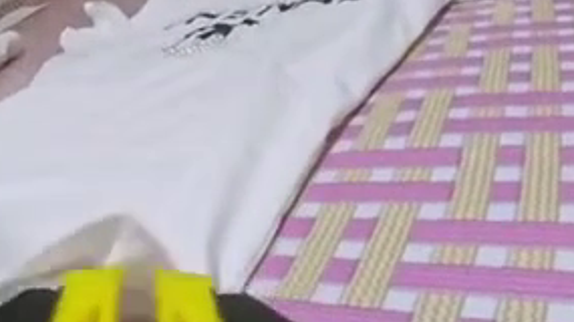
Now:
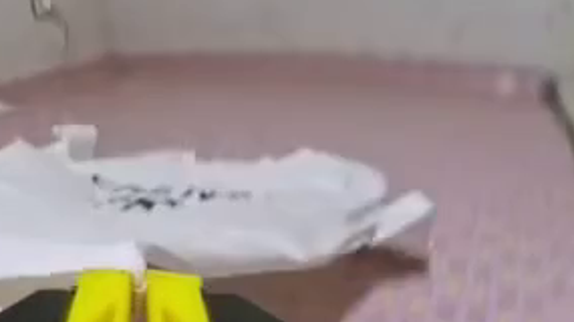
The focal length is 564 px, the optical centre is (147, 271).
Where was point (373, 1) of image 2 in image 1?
out of view
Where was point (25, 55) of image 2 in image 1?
out of view
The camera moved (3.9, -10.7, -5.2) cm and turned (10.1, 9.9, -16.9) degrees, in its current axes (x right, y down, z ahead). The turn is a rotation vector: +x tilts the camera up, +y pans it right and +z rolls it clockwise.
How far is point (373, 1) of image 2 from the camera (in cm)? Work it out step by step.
Match in image 1: out of view, so can't triangulate
Depth by eye ≈ 157.4 cm
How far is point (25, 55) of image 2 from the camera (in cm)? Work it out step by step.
Match in image 1: out of view, so can't triangulate
Depth by eye ≈ 191.3 cm
